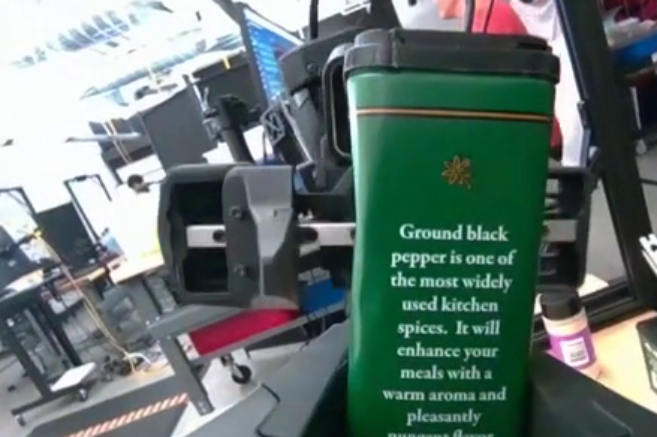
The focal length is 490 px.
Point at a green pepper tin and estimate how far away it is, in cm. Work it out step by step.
Location: (451, 262)
Edges: (353, 279), (538, 279)
Apparent size = 538 - 353 = 185 px
Actual size ≈ 2.7 cm
Distance = focal length × actual size / apparent size = 490 × 2.7 / 185 = 7.2 cm
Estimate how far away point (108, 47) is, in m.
4.36
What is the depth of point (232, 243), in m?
0.20
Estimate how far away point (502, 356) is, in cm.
7.4
